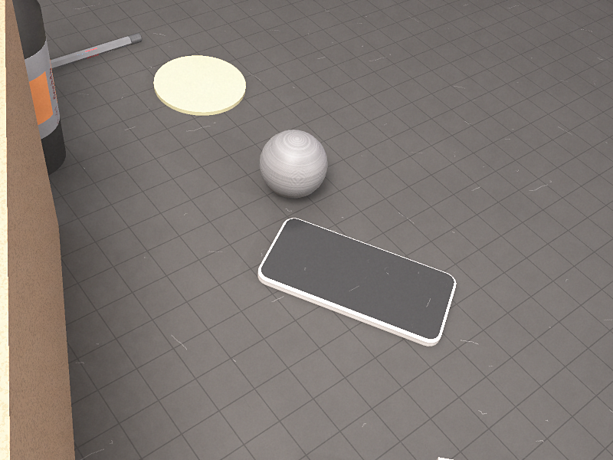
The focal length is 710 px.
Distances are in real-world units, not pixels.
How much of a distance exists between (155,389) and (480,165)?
1.197 ft

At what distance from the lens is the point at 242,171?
622mm

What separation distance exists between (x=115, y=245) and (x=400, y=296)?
0.223 m

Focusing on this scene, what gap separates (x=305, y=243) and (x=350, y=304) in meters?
0.066

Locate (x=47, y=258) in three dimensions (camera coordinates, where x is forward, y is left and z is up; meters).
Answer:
(0.423, 0.154, -0.017)

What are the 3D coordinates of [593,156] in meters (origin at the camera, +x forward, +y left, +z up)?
(0.695, -0.279, 0.071)

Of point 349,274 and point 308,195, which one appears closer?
point 349,274

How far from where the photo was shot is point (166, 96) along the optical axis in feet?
2.196

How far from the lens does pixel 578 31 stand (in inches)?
33.39

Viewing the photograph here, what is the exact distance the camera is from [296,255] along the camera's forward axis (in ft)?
1.825

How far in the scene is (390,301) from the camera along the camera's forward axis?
538 millimetres

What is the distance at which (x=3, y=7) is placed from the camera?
0.366 meters

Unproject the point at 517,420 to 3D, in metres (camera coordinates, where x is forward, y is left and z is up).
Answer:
(0.494, -0.146, -0.132)

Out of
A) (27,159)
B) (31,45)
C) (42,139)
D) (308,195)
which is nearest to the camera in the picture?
(27,159)

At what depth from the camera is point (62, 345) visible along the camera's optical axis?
0.452 metres

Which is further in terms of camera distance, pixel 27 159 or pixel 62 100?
pixel 62 100

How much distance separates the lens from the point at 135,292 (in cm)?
52.5

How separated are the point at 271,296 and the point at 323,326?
1.82 inches

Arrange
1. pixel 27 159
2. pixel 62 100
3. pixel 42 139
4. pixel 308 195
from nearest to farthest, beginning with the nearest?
1. pixel 27 159
2. pixel 42 139
3. pixel 308 195
4. pixel 62 100

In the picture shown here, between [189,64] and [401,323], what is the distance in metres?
0.347

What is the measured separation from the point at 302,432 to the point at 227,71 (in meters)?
0.382

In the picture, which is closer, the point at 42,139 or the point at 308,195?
the point at 42,139

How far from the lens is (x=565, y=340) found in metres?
0.545
